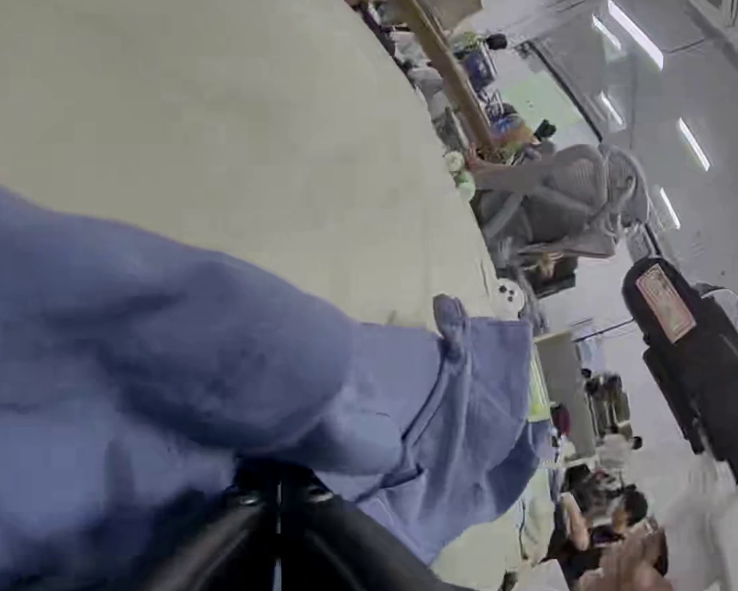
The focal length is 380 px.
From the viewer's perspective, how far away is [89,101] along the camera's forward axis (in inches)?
4.33

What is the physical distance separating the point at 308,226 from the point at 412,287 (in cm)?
15.6

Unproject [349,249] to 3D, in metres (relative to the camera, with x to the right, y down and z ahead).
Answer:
(-0.013, -0.031, 0.264)

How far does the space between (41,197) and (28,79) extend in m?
0.054

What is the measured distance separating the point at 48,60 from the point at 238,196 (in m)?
0.109

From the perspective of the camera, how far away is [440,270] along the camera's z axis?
0.468 metres

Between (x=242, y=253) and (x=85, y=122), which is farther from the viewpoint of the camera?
(x=242, y=253)

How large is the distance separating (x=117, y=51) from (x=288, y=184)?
0.124m

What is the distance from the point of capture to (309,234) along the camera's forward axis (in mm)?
223

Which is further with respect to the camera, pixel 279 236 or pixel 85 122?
pixel 279 236

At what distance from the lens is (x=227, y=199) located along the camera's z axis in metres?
0.168

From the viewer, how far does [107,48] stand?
0.124 metres

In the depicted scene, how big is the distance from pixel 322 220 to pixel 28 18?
0.201 meters

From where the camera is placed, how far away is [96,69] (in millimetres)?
116

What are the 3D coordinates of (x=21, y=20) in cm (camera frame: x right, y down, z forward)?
(-13.2, -11.8, 8.3)

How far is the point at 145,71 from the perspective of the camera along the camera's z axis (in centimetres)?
14.1

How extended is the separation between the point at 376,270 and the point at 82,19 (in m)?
0.252

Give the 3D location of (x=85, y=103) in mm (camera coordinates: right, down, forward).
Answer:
(-105, -77, 108)

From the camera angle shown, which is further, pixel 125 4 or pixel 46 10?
pixel 125 4

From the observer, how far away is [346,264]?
253mm

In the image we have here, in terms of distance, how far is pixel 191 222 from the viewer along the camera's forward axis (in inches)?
5.65
